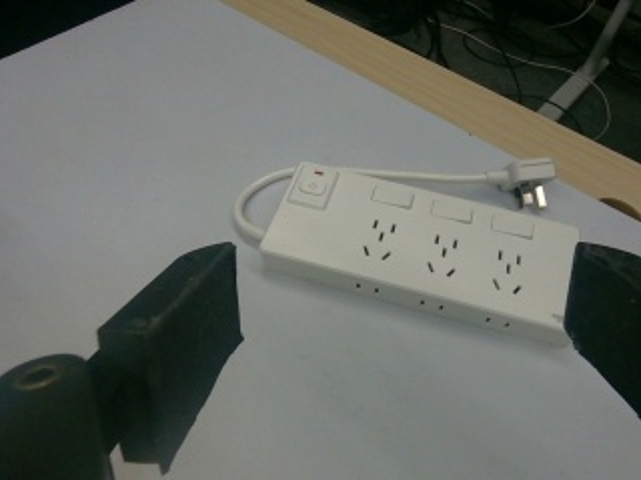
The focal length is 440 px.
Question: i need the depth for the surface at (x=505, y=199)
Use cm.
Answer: It's roughly 34.4 cm from the lens.

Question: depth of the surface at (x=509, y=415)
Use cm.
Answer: About 25.2 cm.

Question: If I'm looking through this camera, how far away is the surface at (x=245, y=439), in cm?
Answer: 25.2 cm.

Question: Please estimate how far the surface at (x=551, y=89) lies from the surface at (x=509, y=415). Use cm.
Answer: Straight line: 145.1 cm.

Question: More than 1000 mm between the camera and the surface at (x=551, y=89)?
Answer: Yes.

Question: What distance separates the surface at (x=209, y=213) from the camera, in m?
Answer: Somewhere near 0.343 m.

